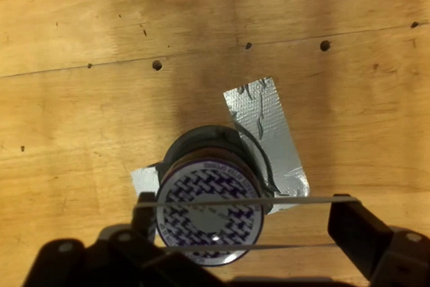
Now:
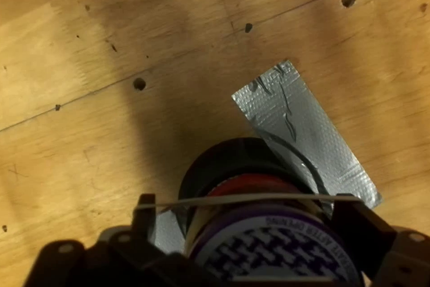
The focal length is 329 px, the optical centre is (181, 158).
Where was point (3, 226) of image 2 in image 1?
[22, 146]
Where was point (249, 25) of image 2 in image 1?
[249, 44]
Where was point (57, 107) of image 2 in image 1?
[89, 65]
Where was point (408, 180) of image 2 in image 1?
[333, 188]
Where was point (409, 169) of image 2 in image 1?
[335, 180]
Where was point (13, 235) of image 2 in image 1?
[27, 155]
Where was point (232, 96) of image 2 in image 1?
[223, 93]
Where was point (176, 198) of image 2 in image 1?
[162, 159]
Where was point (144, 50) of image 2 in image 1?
[167, 41]
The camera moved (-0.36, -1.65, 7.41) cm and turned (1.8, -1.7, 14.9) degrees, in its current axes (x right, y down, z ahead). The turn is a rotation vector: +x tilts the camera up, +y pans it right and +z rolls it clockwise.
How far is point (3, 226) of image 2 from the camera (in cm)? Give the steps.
In image 1: (22, 146)
Lens distortion: small
Corrected for the turn = (22, 146) rotated by (-1.8, 1.7, -14.9) degrees = (37, 196)
Shift in x = 37 - 3 = 34 px
Pixels from centre = 37 - 181 = -144 px
Depth = (focal length * move right - pixels from centre * move ahead) / shift = (329 * (-0.36) - (-144) * 7.41) / 34 = (-118.44 - (-1067.04)) / 34 = 948.6 / 34 = 27.9 cm
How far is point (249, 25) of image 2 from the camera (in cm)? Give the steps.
In image 1: (249, 44)
Lens distortion: small
Corrected for the turn = (249, 44) rotated by (-1.8, 1.7, -14.9) degrees = (228, 40)
Shift in x = 228 - 249 = -21 px
Pixels from centre = 228 - 181 = 47 px
Depth = (focal length * move right - pixels from centre * move ahead) / shift = (329 * (-0.36) - 47 * 7.41) / (-21) = (-118.44 - 348.27) / (-21) = -466.71 / (-21) = 22.2 cm
